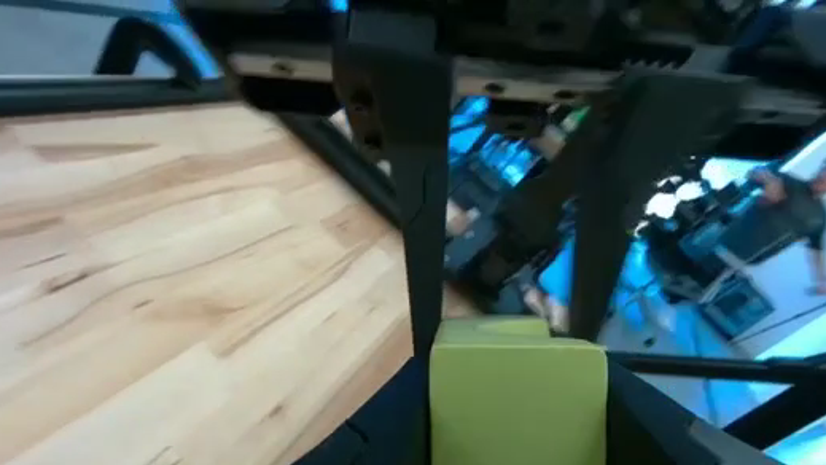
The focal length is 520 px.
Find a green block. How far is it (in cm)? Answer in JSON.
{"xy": [516, 379], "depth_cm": 8.5}
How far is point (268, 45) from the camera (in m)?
0.134
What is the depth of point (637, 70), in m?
0.141
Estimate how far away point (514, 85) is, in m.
0.149
